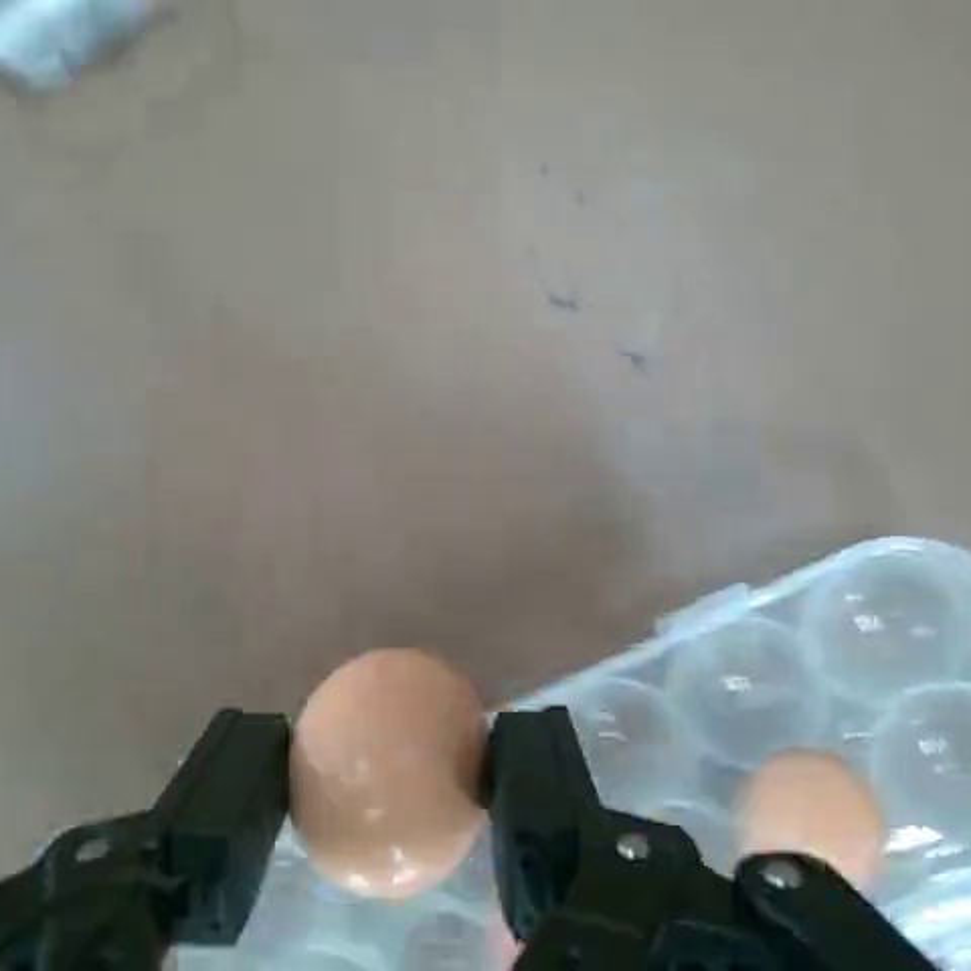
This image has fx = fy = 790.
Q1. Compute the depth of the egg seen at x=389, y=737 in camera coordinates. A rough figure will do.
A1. 0.12m

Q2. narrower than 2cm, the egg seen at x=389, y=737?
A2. nope

